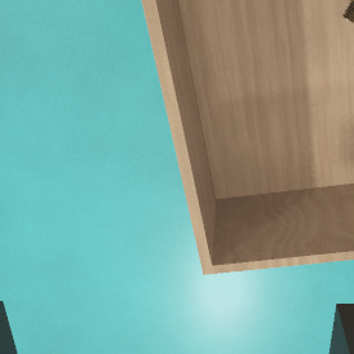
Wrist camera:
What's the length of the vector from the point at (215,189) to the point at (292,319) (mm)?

67 millimeters

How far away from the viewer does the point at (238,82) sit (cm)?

15.7 centimeters

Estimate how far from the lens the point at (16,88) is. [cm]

16.8 centimeters

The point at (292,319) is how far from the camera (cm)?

20.6 centimeters

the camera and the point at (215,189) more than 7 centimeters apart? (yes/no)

Yes

